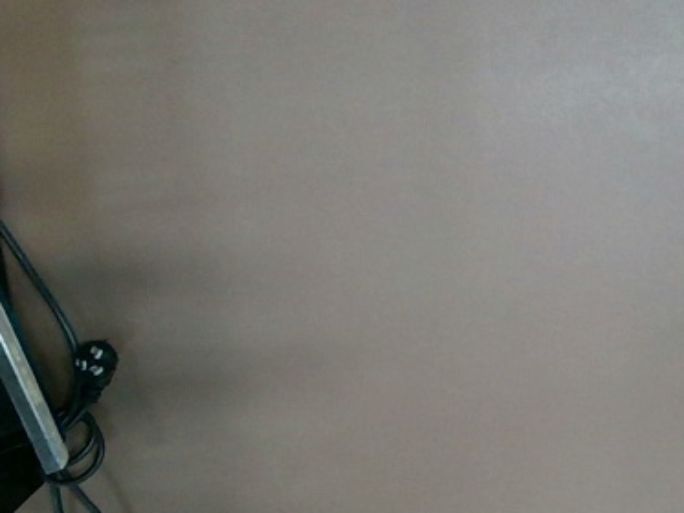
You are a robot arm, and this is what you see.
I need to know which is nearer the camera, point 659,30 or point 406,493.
Point 659,30
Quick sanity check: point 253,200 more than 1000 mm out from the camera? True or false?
False
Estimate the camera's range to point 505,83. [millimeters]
563 mm
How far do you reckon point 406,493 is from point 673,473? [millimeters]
243 mm
